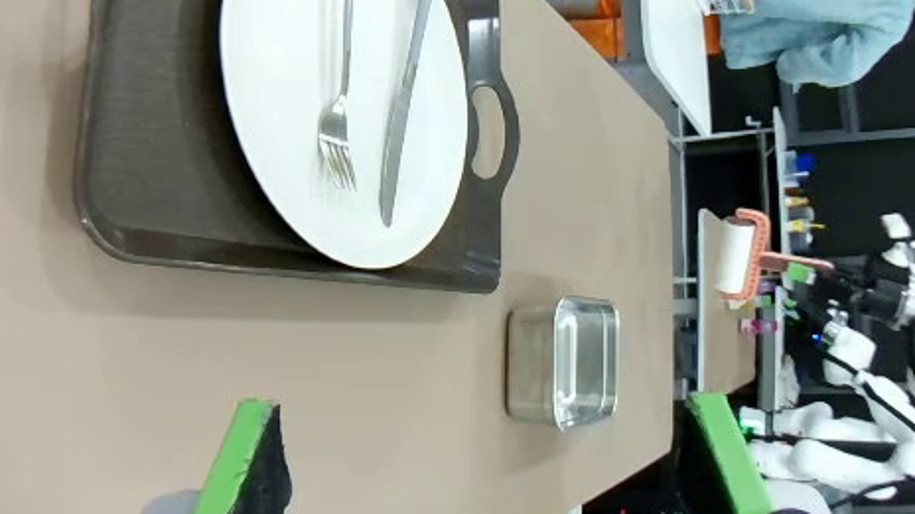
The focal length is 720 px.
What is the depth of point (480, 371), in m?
0.618
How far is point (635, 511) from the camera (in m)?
2.397
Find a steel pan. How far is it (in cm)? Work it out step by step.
Position in the image: (561, 365)
Opposite edges: (563, 298), (563, 430)
Apparent size = 430 - 298 = 132 px
Actual size ≈ 12.1 cm
Distance from the camera = focal length · actual size / apparent size = 720 · 12.1 / 132 = 66.0 cm
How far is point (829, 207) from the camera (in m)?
4.437
